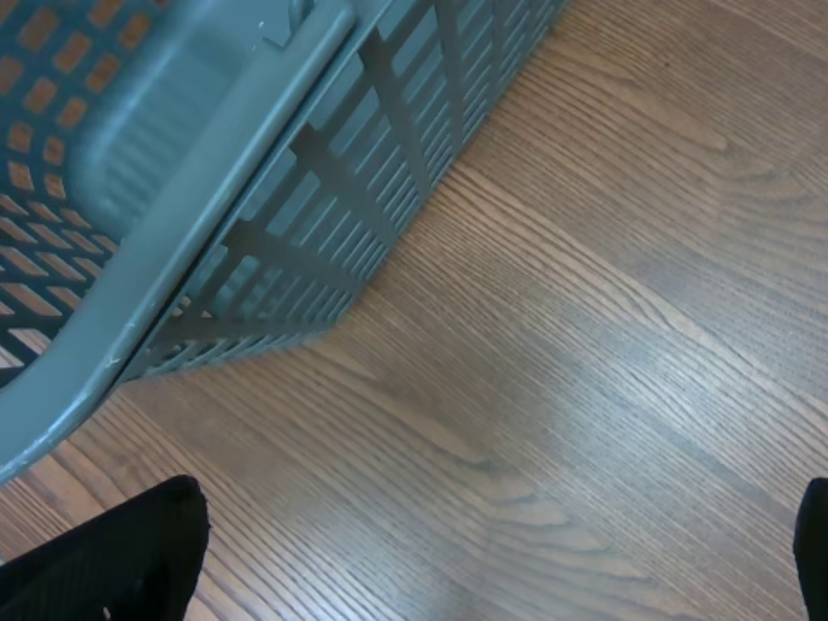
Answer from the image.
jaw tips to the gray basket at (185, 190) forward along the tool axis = 0.067 m
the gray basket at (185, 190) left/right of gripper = left
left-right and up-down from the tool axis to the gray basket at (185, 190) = left by 0.076 m and up by 0.038 m
